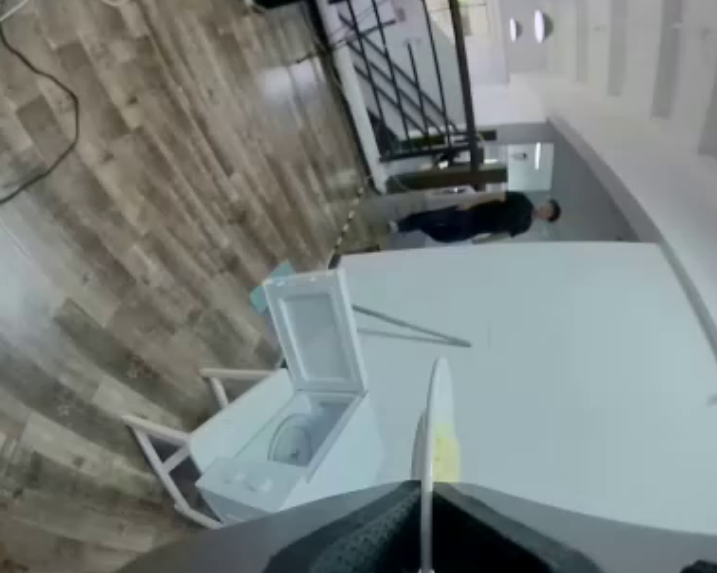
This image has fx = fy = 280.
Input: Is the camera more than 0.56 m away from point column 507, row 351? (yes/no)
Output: Yes.
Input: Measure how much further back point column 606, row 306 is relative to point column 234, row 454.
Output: Estimated 0.372 m.
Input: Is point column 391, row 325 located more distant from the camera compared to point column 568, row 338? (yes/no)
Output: Yes.
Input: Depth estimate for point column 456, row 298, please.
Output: Looks like 1.336 m.
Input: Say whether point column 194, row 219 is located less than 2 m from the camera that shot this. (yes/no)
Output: Yes.
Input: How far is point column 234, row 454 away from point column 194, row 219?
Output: approx 0.876 m
